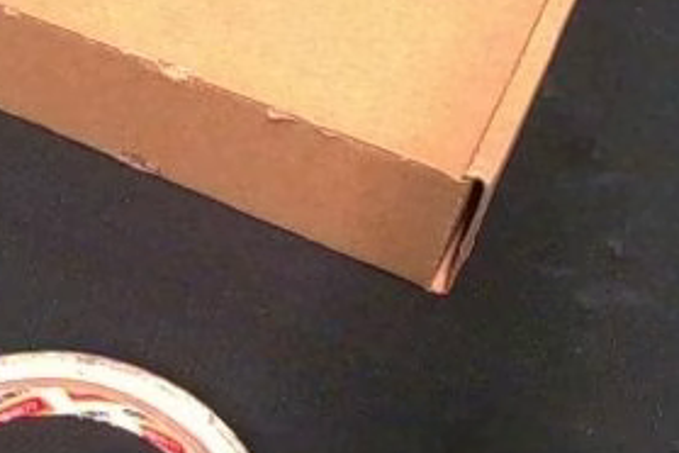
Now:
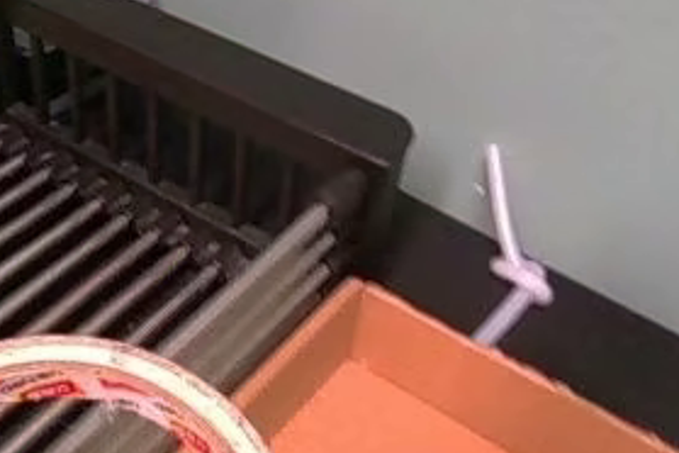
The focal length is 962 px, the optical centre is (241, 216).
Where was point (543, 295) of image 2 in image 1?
out of view
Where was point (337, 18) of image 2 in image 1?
out of view
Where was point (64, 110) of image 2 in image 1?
out of view
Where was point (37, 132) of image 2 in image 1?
out of view
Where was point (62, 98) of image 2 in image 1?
out of view
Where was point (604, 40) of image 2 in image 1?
out of view
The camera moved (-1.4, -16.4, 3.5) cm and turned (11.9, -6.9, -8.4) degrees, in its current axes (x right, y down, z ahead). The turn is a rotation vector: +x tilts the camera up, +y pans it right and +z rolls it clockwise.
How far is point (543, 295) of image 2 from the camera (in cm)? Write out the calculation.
Match in image 1: out of view, so can't triangulate
Depth by eye ≈ 39.3 cm
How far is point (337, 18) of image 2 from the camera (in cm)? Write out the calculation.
Match in image 1: out of view, so can't triangulate
Depth by eye ≈ 43.5 cm
